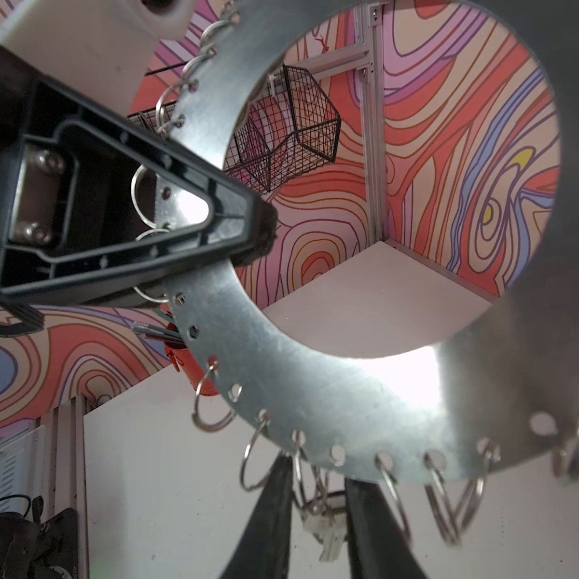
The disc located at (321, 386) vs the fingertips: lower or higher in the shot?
higher
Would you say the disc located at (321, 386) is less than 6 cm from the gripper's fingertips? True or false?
true
